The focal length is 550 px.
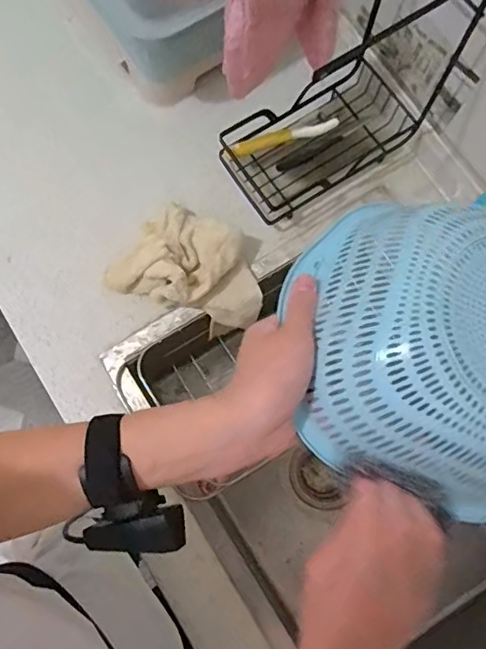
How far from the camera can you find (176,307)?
2.305 feet

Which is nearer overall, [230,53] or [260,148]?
[230,53]

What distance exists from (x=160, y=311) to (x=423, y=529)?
440 mm

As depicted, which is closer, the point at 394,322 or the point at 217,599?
the point at 394,322

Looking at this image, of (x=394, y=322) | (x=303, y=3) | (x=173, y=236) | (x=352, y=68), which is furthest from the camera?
(x=352, y=68)

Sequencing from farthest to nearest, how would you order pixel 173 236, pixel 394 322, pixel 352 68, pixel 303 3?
pixel 352 68, pixel 173 236, pixel 303 3, pixel 394 322

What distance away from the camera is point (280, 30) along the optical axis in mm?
582

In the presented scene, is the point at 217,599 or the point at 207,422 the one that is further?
the point at 217,599

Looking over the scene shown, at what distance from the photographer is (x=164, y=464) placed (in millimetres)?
354

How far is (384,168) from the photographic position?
0.788m

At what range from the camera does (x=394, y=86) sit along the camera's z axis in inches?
30.80

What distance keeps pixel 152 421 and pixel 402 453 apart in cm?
16.4

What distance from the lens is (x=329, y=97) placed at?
2.563ft

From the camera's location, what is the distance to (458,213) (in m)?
0.379

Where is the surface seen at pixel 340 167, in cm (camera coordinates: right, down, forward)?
(12.7, -20.6, 75.6)

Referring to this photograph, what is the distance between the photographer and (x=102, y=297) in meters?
0.714

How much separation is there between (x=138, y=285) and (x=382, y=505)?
1.417ft

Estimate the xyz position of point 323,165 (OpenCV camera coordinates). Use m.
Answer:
(0.104, -0.208, 0.754)

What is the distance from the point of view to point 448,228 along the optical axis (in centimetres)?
37.0

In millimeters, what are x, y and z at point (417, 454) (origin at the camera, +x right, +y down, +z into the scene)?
(110, 84, 357)

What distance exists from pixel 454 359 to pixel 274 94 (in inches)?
23.16

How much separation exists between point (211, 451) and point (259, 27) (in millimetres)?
419

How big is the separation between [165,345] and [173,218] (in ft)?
0.535
